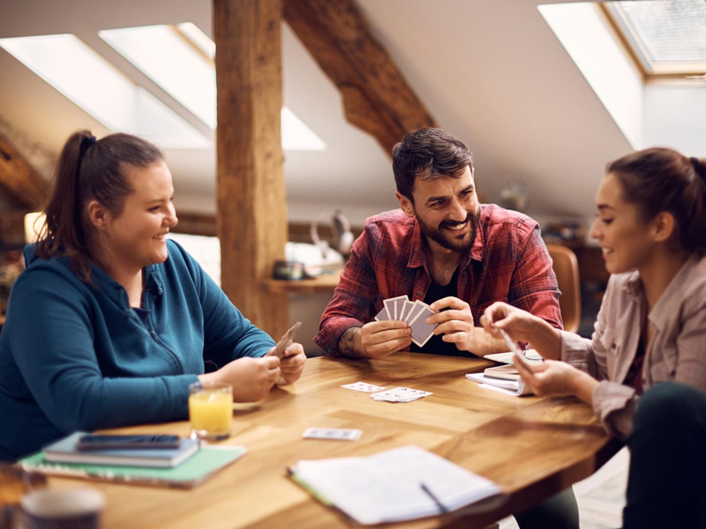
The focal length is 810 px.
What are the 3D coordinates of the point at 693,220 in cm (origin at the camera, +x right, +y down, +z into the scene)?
(69, -9, 163)

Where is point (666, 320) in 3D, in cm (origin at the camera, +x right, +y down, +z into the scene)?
(63, 11, 161)

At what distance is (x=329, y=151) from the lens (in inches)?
263

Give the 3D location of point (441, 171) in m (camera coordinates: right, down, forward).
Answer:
(0.26, -0.27, 2.37)

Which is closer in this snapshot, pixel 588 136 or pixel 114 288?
pixel 114 288

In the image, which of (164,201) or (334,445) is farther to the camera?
(164,201)

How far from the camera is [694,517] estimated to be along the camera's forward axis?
1396 millimetres

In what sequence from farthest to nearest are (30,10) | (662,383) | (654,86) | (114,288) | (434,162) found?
1. (30,10)
2. (654,86)
3. (434,162)
4. (114,288)
5. (662,383)

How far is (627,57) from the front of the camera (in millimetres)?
5022

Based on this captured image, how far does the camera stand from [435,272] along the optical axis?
2.52 meters

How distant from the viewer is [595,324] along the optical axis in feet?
6.33

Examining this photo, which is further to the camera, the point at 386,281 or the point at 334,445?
the point at 386,281

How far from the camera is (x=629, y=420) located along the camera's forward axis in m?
1.55

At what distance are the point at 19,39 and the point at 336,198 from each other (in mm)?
3068

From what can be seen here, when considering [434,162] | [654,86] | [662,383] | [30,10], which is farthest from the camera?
[30,10]

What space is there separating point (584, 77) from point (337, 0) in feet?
5.38

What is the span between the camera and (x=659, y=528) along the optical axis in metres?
1.38

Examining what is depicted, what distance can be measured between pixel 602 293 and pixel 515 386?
4153 mm

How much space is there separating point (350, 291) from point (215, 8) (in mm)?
2641

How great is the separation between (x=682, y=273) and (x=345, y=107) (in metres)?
4.35

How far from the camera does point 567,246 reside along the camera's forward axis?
5.85 meters

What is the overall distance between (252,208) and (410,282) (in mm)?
2161

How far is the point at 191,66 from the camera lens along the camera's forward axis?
22.8 feet
